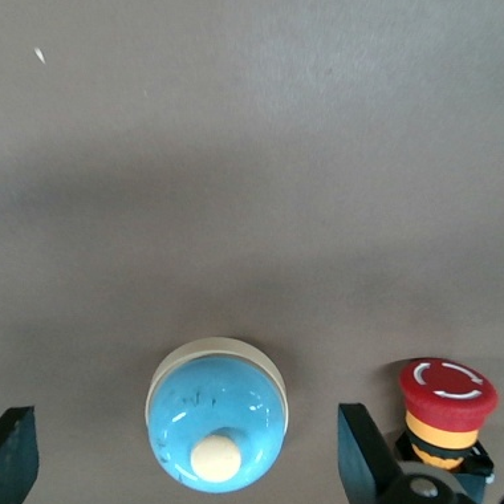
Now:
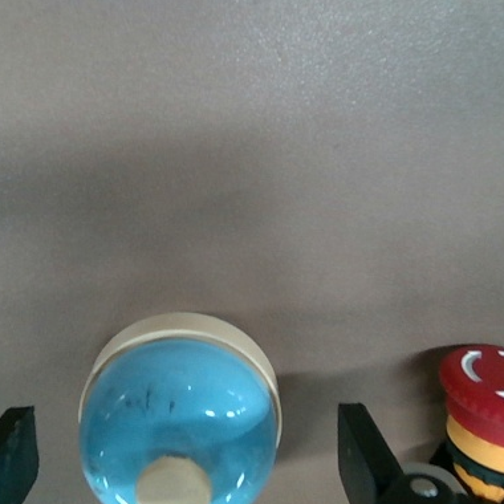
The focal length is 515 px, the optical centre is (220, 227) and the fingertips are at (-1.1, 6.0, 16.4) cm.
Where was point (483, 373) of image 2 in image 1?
[428, 379]
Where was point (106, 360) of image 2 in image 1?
[165, 370]
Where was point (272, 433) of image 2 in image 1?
[281, 421]
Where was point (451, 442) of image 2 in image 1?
[409, 428]
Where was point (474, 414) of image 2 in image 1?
[422, 408]
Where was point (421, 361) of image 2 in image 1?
[387, 371]
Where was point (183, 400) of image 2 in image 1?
[220, 398]
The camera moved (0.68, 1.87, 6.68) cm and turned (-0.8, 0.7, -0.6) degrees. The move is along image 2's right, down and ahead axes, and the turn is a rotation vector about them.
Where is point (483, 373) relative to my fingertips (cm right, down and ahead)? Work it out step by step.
Same point in image 1: (428, 379)
Lens distortion: small
Without the rotation = (428, 379) rotated by (0.8, -0.7, 0.6) degrees = (418, 373)
Shift in x = 418 - 483 = -65 px
Pixels from centre = 418 - 220 = 198 px
Depth = (focal length * move right - pixels from centre * move ahead) / shift = (515 * 0.68 - 198 * 6.68) / (-65) = (350.2 - 1322.64) / (-65) = -972.44 / (-65) = 15.0 cm
Right of the camera = (x - centre x) * depth / focal length = (483 - 220) * 15.0 / 515 = 7.7 cm
Down from the camera = (y - centre y) * depth / focal length = (373 - 227) * 15.0 / 515 = 4.3 cm
From the fingertips = (right, down, depth) - fingertips = (7.7, 4.3, 15.0) - (-1.1, 6.0, 16.4) = (8.8, -1.7, -1.4) cm
Between the fingers? no
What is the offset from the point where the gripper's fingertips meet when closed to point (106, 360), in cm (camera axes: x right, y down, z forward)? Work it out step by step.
Same point in image 1: (165, 370)
Lens distortion: small
Without the rotation = (165, 370) rotated by (0.8, -0.7, 0.6) degrees = (157, 362)
Shift in x = 157 - 106 = 51 px
Pixels from centre = 157 - 220 = -63 px
Depth = (focal length * move right - pixels from centre * move ahead) / shift = (515 * 0.68 - (-63) * 6.68) / 51 = (350.2 - (-420.84)) / 51 = 771.04 / 51 = 15.1 cm
Right of the camera = (x - centre x) * depth / focal length = (106 - 220) * 15.1 / 515 = -3.3 cm
Down from the camera = (y - centre y) * depth / focal length = (360 - 227) * 15.1 / 515 = 3.9 cm
From the fingertips = (right, down, depth) - fingertips = (-3.3, 3.9, 15.1) - (-1.1, 6.0, 16.4) = (-2.2, -2.1, -1.3) cm
Between the fingers? no
